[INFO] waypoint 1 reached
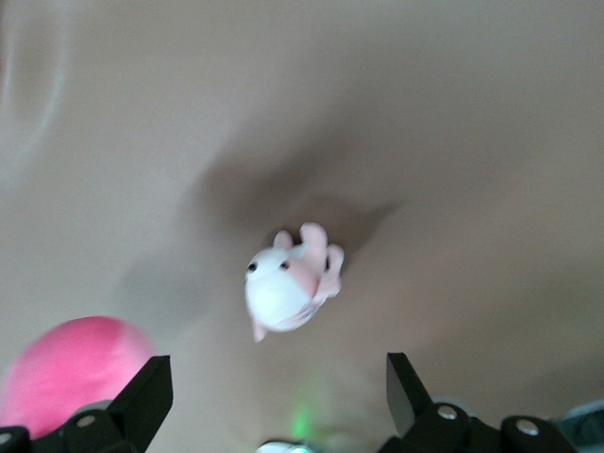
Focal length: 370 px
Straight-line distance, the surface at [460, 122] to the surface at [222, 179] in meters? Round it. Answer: about 0.34 m
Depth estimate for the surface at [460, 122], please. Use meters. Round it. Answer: about 0.45 m
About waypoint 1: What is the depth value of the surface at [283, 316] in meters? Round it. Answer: about 0.47 m
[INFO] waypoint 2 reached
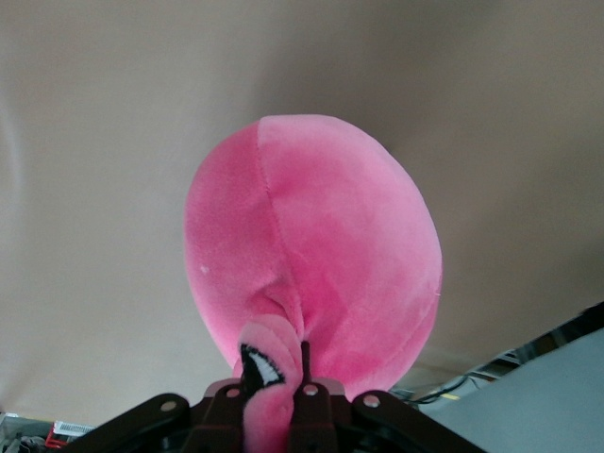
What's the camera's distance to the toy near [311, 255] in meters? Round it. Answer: about 0.17 m
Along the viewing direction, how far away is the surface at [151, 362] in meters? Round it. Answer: about 0.97 m
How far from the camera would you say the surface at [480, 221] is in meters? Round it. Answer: about 0.60 m
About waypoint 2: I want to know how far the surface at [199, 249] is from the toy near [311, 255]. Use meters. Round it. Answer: about 0.05 m
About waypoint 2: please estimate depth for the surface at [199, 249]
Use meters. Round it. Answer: about 0.17 m
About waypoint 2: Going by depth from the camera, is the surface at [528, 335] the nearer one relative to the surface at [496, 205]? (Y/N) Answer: N
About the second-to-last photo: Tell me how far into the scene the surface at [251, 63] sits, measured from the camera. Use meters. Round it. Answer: about 0.46 m
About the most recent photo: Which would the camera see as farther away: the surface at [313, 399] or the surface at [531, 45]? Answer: the surface at [531, 45]
